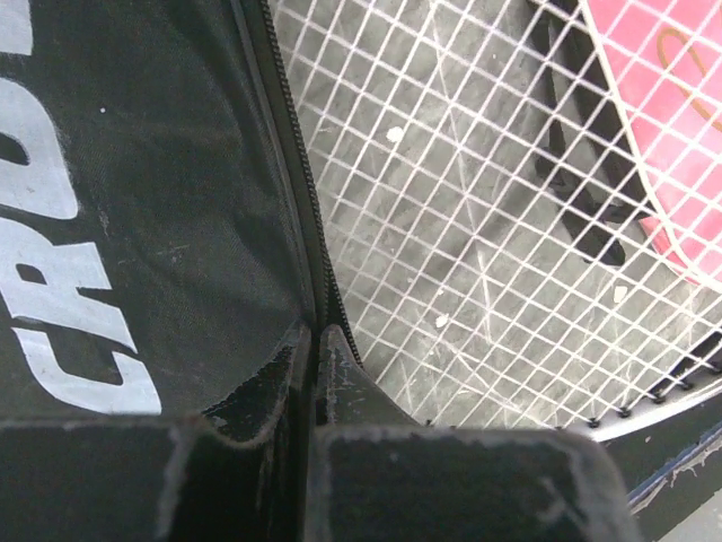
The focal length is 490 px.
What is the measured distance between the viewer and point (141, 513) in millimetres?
30

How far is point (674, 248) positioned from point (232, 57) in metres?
0.223

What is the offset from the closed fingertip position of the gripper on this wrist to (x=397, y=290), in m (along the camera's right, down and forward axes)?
(0.030, -0.009, 0.088)

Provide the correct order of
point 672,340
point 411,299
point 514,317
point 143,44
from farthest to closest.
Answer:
point 672,340 > point 514,317 > point 411,299 > point 143,44

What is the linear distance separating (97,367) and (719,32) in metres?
0.307

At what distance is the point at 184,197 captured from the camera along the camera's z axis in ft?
0.651

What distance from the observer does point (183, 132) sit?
0.190 metres

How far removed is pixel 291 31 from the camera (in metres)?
0.188

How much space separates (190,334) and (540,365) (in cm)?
18.9

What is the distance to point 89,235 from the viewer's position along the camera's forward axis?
198 mm

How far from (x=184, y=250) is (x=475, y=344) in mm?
154

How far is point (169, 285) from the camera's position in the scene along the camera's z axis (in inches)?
8.21

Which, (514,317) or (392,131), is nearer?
(392,131)

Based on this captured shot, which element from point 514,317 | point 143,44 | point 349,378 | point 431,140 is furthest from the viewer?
point 514,317

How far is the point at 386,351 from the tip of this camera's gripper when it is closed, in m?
0.102

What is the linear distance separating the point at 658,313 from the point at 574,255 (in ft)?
0.243

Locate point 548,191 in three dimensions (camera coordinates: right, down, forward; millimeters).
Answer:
(92, -39, 242)

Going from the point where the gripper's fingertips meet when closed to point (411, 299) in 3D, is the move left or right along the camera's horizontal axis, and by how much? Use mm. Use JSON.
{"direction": "right", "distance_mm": 37}

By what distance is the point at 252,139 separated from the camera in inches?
7.53

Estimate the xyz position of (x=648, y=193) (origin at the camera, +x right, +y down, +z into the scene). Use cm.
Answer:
(13.1, -3.5, 22.7)

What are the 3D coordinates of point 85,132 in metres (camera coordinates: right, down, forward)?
(-0.107, -0.054, 0.184)

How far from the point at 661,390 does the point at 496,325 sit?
0.429 feet

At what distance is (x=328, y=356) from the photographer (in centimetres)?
11.0

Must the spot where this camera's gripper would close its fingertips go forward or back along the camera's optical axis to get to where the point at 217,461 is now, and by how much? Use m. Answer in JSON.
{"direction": "back", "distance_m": 0.109}

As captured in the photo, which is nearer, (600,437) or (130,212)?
(130,212)

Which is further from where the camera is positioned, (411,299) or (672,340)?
(672,340)

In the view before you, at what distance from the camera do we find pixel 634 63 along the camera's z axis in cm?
20.4
